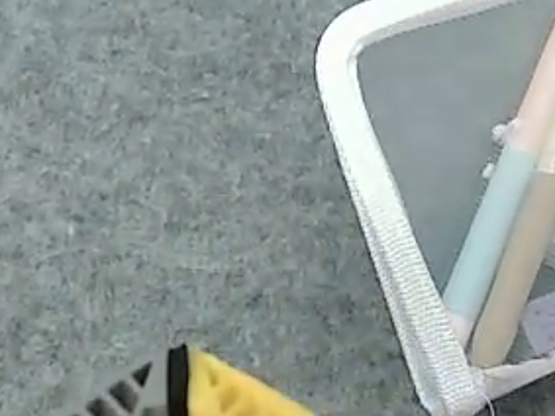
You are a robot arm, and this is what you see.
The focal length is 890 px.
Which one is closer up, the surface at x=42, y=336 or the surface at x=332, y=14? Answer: The surface at x=42, y=336
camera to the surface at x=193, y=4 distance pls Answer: Approximately 27.5 centimetres
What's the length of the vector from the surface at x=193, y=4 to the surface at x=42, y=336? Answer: Approximately 11.0 centimetres
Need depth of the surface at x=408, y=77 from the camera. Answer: Approximately 28.4 centimetres
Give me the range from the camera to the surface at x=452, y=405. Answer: Approximately 24.3 centimetres
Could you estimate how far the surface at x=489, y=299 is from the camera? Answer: Approximately 26.0 centimetres
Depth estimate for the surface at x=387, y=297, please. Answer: Approximately 26.4 centimetres
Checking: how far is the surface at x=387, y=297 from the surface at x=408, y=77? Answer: Approximately 7.1 centimetres
